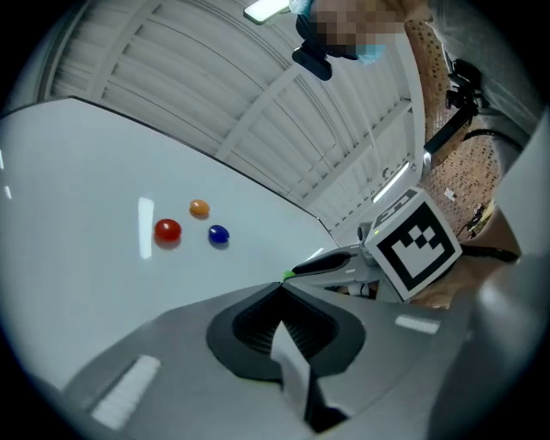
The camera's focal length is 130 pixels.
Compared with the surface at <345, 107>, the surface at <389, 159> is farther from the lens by 84.9 cm.
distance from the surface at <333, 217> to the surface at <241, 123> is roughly 267.4 cm
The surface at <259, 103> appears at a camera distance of 100.2 cm.
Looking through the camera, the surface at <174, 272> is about 10.4 cm away.
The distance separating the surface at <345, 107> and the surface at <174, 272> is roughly 225.1 cm.
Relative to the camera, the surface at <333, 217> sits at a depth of 295.3 cm.
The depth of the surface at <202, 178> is 25.5 cm.
